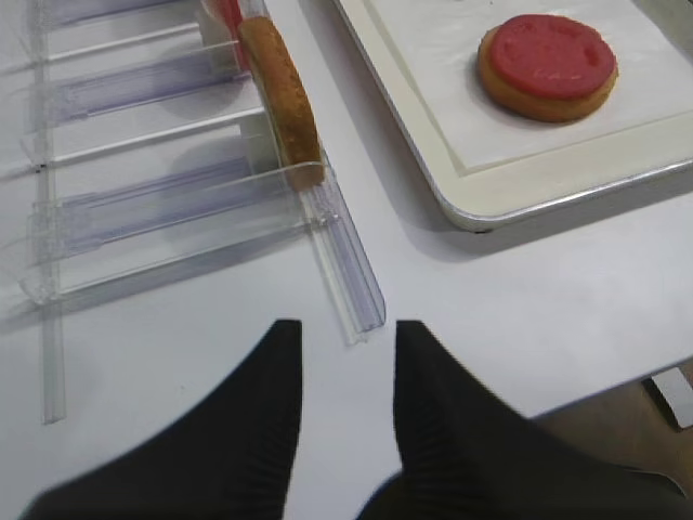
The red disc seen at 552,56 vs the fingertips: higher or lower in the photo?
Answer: higher
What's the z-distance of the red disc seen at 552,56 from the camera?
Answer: approximately 0.370m
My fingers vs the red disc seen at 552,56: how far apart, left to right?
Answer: right: 0.144m
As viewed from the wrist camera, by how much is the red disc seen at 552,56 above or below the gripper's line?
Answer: up: 0.050m
